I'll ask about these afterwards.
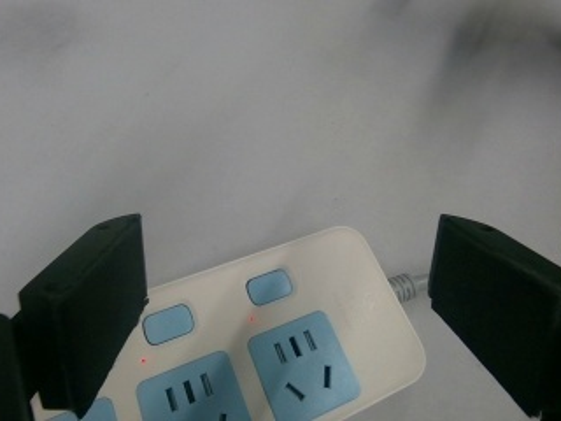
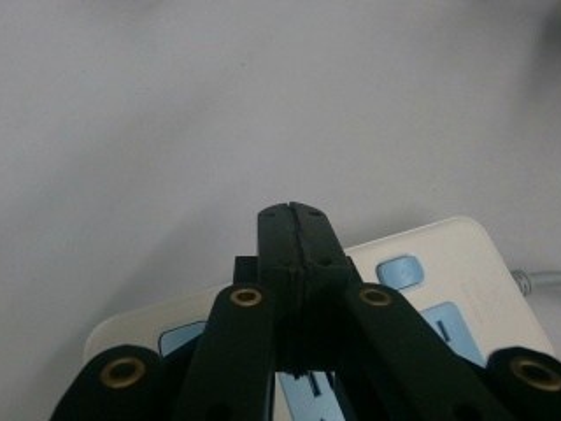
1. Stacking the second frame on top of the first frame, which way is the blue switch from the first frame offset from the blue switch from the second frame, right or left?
Left.
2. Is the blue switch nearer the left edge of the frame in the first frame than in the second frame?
Yes.
